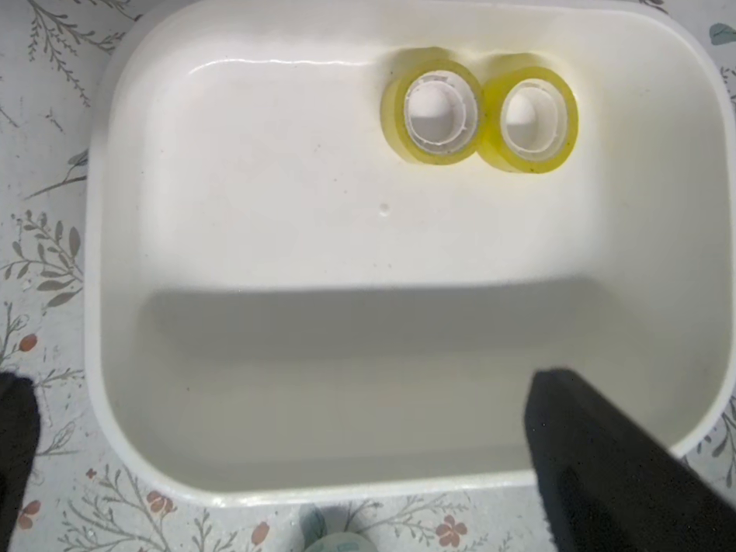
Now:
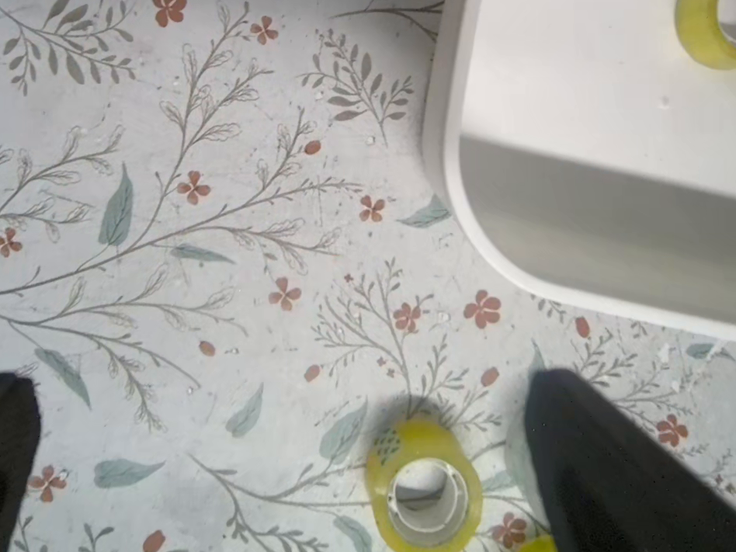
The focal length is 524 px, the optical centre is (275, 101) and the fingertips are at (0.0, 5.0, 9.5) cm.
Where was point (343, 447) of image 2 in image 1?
out of view
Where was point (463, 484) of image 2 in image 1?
out of view
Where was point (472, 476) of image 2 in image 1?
out of view
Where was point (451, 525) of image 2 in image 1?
out of view
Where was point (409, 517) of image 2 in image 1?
out of view
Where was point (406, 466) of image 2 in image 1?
out of view
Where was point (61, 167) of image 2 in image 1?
out of view
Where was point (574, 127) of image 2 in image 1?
[293, 256]
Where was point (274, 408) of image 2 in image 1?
out of view
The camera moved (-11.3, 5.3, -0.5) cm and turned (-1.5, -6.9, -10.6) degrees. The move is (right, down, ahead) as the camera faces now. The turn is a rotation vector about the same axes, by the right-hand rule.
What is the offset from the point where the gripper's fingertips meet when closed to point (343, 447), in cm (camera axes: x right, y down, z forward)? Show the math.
In image 1: out of view, so can't triangulate
Depth by eye ≈ 24.5 cm
Right of the camera ≈ 3.2 cm
Down from the camera ≈ 15.2 cm
From the fingertips = (right, down, depth) - fingertips = (3.2, 15.2, 24.5) - (0.0, 5.0, 9.5) = (3.2, 10.2, 15.0) cm
If I closed now, would that point be between the fingertips? no
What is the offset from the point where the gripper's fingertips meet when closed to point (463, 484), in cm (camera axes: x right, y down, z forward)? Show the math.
In image 1: out of view, so can't triangulate
Depth by eye ≈ 23.2 cm
Right of the camera ≈ 8.3 cm
Down from the camera ≈ 15.9 cm
From the fingertips = (right, down, depth) - fingertips = (8.3, 15.9, 23.2) - (0.0, 5.0, 9.5) = (8.3, 10.9, 13.7) cm
If I closed now, would that point be between the fingertips? no
